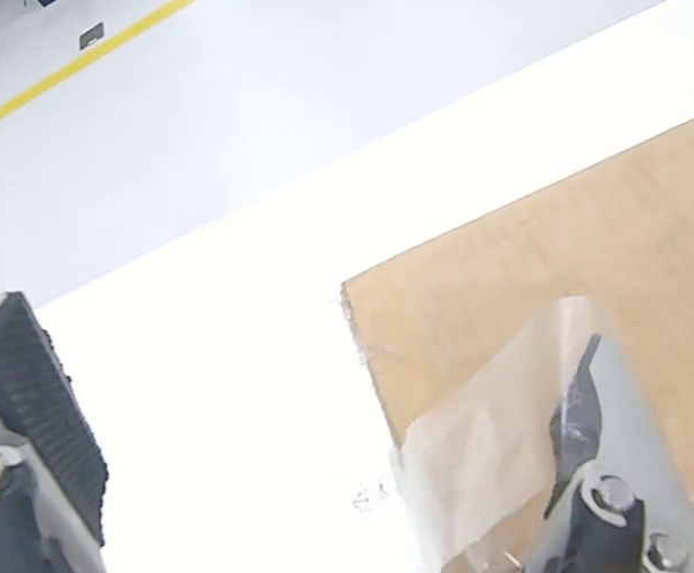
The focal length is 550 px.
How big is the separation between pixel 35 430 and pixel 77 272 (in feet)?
5.056

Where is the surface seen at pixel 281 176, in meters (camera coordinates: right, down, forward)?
(-0.165, -0.278, 1.384)

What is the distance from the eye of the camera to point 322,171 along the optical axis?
48.0 centimetres

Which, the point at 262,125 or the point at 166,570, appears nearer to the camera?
the point at 166,570

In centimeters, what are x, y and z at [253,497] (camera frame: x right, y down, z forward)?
(-6.3, 14.3, 35.8)

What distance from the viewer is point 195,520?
0.362 metres

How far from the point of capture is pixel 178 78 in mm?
1746

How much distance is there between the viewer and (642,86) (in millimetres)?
418

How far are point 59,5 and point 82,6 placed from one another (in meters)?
0.189

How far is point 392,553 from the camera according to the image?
31.6 cm

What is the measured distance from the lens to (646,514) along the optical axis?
0.085 metres

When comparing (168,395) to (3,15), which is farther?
(3,15)

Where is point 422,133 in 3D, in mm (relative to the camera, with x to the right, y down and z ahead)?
(63, -128, 466)

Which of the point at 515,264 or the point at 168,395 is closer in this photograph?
the point at 515,264

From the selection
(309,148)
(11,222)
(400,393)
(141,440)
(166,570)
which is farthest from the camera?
(11,222)

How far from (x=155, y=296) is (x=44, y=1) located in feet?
8.488

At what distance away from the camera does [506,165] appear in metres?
0.425

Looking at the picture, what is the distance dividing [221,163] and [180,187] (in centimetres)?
13.3

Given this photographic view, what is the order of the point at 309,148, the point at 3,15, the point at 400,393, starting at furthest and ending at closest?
1. the point at 3,15
2. the point at 309,148
3. the point at 400,393

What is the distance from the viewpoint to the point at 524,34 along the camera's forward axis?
1359mm

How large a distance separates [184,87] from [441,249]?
5.601ft

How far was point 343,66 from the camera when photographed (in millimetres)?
1514

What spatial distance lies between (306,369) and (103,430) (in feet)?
0.591
